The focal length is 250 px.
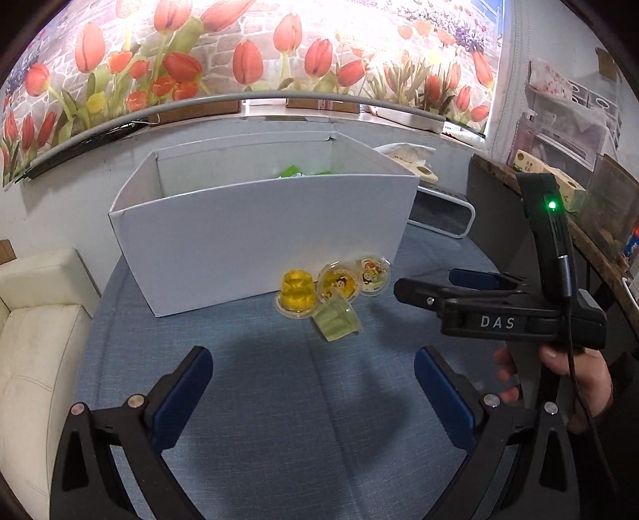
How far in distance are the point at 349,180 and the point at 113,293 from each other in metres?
0.291

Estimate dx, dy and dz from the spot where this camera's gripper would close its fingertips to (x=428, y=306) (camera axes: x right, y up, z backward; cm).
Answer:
(7.7, 1.5, -2.3)

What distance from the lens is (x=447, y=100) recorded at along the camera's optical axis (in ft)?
1.600

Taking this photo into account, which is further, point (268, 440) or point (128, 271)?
point (128, 271)

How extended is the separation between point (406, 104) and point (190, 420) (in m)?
0.719

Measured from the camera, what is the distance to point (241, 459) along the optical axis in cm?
13.4

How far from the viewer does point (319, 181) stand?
0.605 ft

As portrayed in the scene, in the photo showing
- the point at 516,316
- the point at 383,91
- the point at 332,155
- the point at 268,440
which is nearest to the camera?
the point at 516,316

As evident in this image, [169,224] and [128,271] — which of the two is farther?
[128,271]

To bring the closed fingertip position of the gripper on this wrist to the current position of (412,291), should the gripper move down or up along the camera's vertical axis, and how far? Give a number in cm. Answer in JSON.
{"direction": "up", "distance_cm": 2.4}

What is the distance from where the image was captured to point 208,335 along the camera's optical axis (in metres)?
0.206

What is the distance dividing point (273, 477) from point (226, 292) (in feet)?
0.553

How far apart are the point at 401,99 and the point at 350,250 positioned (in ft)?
1.629

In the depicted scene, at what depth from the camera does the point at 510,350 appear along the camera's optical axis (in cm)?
13.8

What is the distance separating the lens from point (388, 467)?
5.33 inches

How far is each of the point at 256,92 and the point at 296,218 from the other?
373mm

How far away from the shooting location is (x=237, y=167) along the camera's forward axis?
33.3 cm

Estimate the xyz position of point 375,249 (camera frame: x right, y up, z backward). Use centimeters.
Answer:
(6.7, 3.1, -27.0)

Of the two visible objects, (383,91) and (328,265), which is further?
(383,91)

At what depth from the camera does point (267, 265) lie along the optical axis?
22.4 centimetres

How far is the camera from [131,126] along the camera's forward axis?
353 mm

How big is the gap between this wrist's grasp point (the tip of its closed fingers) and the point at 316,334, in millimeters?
91

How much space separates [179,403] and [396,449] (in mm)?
159

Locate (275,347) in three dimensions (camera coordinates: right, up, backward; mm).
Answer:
(-35, -61, -207)

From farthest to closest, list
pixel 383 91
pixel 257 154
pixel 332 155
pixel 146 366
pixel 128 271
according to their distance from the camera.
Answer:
pixel 383 91 → pixel 332 155 → pixel 257 154 → pixel 128 271 → pixel 146 366

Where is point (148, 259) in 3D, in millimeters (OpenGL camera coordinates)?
(-136, 14, -167)

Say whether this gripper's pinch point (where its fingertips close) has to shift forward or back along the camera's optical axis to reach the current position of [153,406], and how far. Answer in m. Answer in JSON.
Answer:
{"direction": "back", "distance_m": 0.070}
